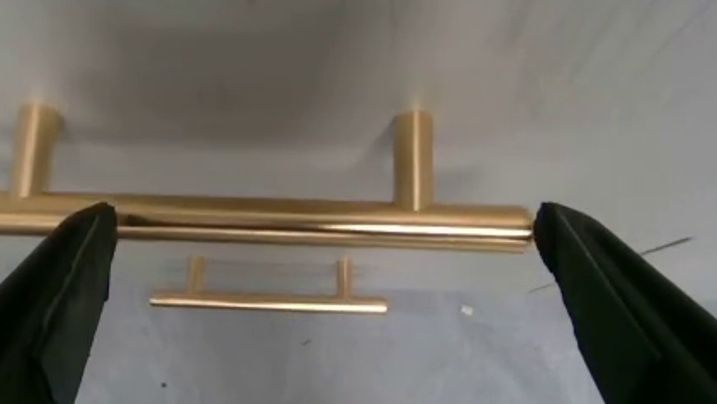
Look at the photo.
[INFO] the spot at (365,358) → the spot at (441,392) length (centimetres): 7.7
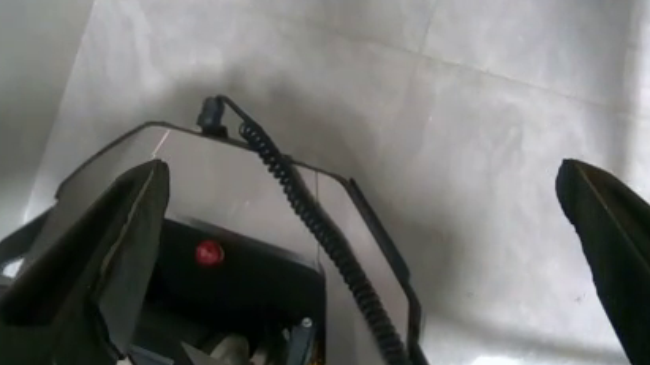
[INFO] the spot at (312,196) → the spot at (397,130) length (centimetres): 29.2
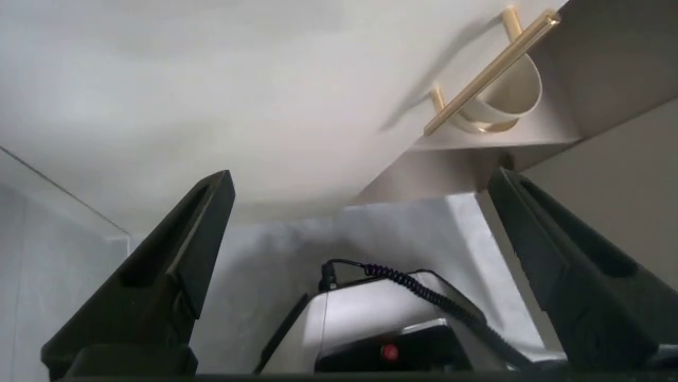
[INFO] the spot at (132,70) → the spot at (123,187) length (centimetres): 18.7
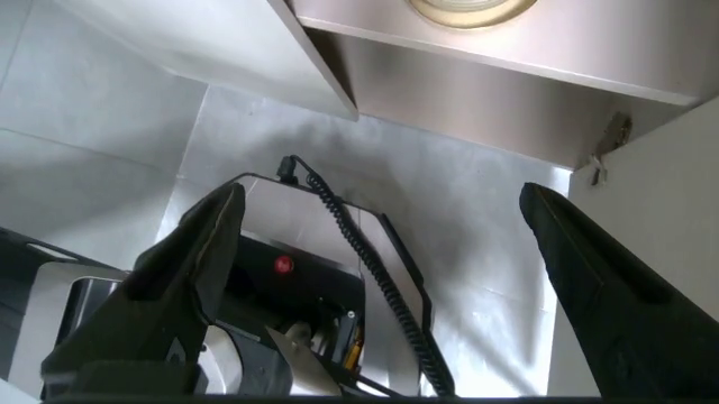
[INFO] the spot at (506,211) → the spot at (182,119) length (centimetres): 75.3
